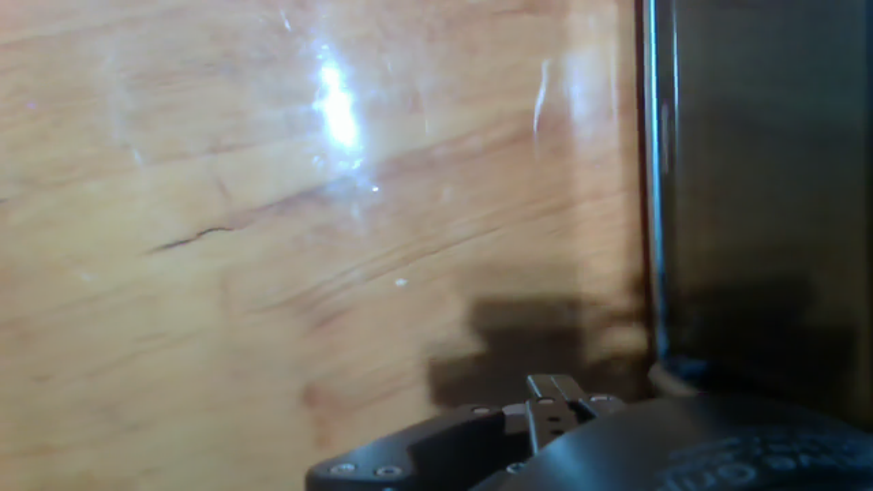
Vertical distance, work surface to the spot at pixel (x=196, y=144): 0.0 centimetres
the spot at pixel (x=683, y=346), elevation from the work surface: 3.4 centimetres
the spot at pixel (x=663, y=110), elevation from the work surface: 2.5 centimetres
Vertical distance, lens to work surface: 45.9 centimetres
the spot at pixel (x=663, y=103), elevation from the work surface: 2.4 centimetres
